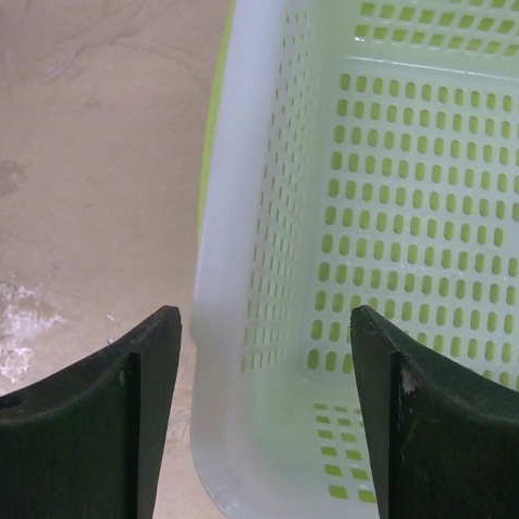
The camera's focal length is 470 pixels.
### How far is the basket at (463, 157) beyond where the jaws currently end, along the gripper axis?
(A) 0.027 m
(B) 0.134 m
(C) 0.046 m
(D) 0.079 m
(B) 0.134 m

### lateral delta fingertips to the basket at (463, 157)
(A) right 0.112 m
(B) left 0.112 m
(A) right 0.112 m

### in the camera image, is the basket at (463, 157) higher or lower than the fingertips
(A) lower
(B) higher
(B) higher

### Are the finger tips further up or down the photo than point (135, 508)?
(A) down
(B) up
(B) up

